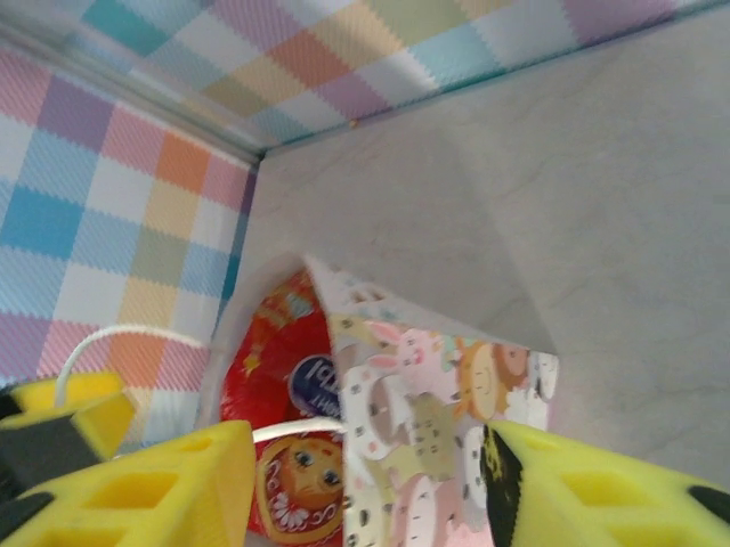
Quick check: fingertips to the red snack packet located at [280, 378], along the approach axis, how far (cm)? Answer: 20.1 centimeters ahead.
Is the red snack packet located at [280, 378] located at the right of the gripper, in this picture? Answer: No
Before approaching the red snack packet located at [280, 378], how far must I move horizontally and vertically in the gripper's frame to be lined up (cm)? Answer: You'd move 6.3 centimeters left and 14.7 centimeters down.
